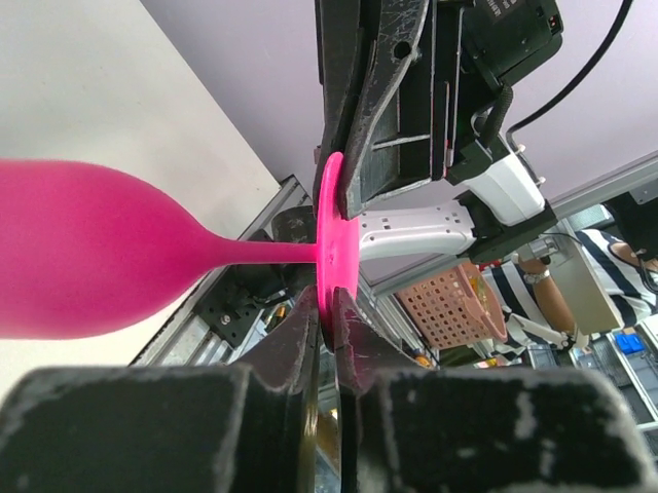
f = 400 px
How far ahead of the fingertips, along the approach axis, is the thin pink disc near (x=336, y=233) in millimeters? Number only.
15

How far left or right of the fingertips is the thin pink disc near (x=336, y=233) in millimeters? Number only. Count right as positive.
4

